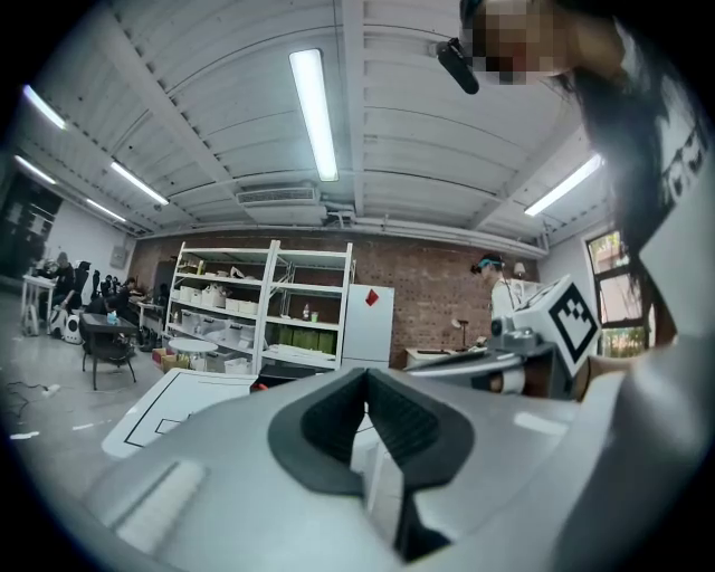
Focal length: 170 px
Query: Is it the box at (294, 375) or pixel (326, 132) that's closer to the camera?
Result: The box at (294, 375)
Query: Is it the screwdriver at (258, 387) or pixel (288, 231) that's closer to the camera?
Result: The screwdriver at (258, 387)
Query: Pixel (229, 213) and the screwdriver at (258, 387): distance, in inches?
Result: 151.4 inches
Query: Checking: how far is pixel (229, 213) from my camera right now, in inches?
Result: 113.6 inches
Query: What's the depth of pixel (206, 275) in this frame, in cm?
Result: 201.5 centimeters
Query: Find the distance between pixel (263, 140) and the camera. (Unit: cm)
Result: 141.3 centimeters
